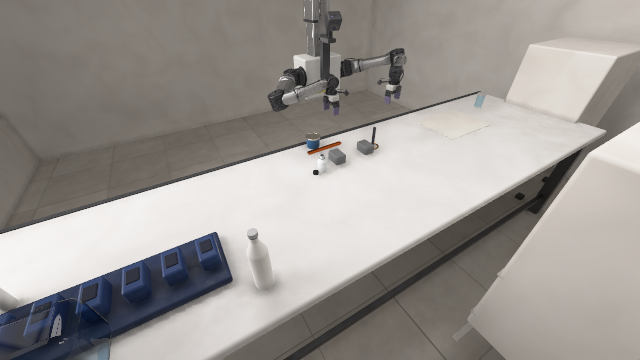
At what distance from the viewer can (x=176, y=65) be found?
3.399 metres

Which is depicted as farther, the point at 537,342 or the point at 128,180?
the point at 128,180

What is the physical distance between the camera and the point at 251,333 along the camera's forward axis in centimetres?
81.0

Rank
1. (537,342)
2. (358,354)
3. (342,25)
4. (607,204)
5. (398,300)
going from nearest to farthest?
1. (607,204)
2. (537,342)
3. (358,354)
4. (398,300)
5. (342,25)

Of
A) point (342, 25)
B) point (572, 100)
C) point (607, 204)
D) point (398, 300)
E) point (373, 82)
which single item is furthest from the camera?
point (373, 82)

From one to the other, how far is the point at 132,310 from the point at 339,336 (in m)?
1.172

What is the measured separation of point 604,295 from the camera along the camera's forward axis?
0.679m

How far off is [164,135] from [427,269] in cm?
384.7

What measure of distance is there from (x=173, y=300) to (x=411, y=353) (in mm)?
1358

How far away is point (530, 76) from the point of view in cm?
210.2

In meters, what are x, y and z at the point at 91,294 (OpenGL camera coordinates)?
(-0.727, -0.364, -0.808)

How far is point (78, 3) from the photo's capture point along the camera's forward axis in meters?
2.685

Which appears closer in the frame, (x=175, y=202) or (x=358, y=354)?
(x=175, y=202)

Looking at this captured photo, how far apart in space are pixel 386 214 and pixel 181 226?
0.960 metres

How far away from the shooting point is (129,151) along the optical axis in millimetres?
3388

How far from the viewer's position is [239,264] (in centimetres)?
100.9

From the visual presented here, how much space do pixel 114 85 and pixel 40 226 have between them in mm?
2750

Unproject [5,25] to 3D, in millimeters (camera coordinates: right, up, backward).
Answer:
(-3120, 1533, -2520)

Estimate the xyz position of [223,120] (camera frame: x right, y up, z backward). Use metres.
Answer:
(-1.556, 0.959, -4.097)

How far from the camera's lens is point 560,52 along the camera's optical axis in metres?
1.900

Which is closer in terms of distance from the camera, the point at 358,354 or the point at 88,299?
the point at 88,299

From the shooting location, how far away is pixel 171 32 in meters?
3.194

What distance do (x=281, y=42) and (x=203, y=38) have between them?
1.122 m
